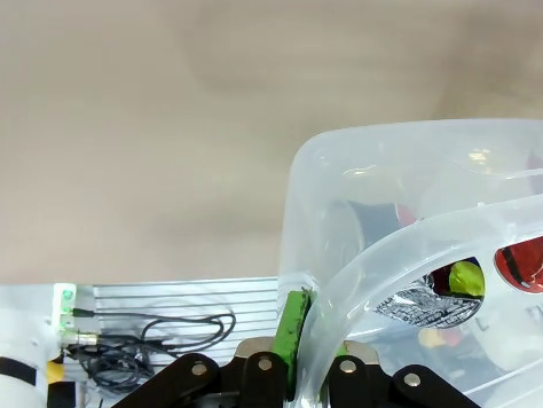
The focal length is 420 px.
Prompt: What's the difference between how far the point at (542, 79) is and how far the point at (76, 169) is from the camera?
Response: 0.052 metres

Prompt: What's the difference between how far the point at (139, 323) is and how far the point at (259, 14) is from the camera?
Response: 0.396 metres

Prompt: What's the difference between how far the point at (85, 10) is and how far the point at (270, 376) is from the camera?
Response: 0.138 metres

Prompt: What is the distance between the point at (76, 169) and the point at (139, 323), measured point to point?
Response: 0.430 metres

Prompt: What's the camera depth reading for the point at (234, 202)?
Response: 0.384 metres

